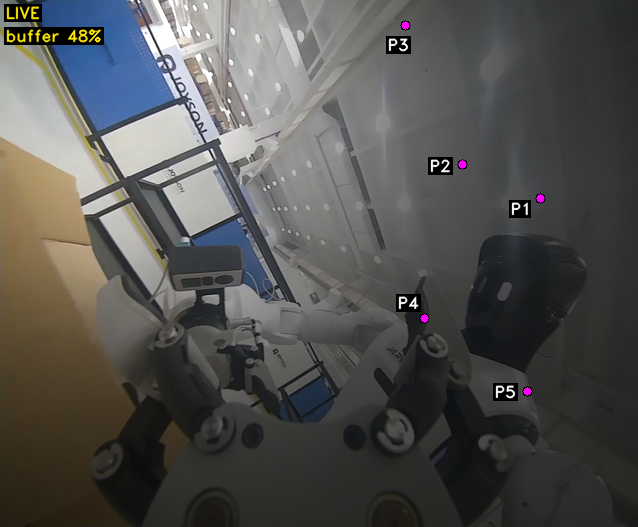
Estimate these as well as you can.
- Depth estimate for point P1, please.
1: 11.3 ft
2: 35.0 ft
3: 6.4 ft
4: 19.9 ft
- 1: 11.3 ft
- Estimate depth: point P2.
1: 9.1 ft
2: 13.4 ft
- 2: 13.4 ft
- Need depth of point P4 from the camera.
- 0.3 ft
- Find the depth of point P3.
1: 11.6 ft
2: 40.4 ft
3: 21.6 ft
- 1: 11.6 ft
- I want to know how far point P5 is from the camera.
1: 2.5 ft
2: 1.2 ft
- 2: 1.2 ft
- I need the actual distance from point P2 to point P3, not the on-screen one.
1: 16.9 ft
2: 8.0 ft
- 2: 8.0 ft
